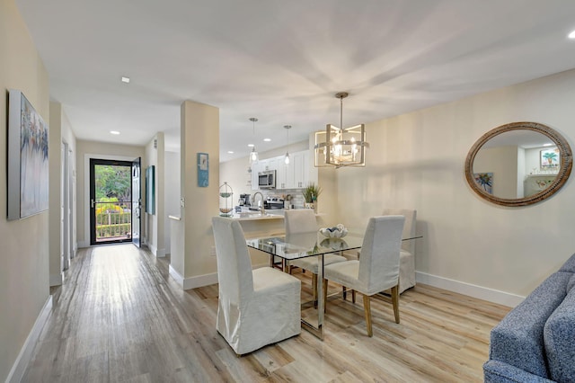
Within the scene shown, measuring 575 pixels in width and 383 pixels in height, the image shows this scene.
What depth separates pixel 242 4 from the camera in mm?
1708

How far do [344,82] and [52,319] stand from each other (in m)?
3.82

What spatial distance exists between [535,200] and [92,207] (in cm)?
796

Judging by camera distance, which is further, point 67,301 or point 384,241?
point 67,301

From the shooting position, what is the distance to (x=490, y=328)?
8.13 feet

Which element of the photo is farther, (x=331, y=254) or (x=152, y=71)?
(x=331, y=254)

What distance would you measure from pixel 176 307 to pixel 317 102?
9.75 ft

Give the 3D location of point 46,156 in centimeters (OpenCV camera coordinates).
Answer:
(-227, -32, 248)

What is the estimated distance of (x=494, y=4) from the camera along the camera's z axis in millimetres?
1683

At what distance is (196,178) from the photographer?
357 centimetres

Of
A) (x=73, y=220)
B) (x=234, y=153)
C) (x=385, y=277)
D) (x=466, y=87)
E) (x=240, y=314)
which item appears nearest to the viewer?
(x=240, y=314)

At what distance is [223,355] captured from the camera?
208 cm

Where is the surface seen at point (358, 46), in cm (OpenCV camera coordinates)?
(57, -118, 215)

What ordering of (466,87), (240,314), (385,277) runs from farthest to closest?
(466,87)
(385,277)
(240,314)

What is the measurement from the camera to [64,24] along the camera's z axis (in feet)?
6.31

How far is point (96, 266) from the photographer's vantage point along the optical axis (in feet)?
14.8

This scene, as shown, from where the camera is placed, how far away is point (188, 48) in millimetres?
2211

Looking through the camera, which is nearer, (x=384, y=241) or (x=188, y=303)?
(x=384, y=241)

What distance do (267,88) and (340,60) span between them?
944 mm

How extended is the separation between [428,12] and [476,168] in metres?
2.19

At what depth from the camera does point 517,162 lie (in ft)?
9.61

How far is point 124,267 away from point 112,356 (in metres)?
2.78

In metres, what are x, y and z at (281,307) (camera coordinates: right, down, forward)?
(-0.05, 0.98, 2.24)
